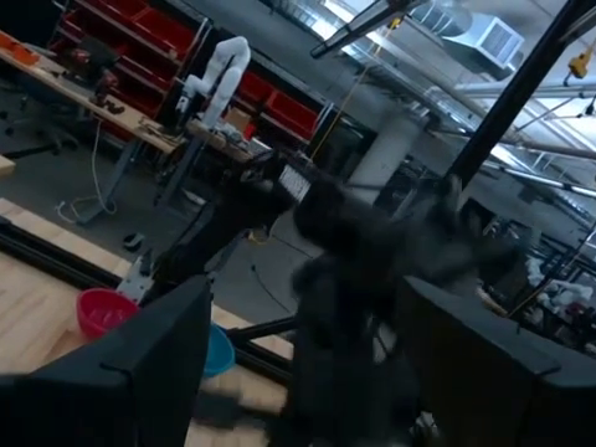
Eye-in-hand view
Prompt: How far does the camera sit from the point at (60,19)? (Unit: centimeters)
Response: 374.2 centimeters

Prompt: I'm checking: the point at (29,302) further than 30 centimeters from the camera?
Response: Yes

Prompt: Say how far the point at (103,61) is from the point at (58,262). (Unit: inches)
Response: 102.5 inches

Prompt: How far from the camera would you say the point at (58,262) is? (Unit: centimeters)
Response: 74.2 centimeters

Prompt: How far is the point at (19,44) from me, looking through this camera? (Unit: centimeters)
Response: 253.6 centimeters

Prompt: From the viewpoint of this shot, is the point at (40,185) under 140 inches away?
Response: Yes

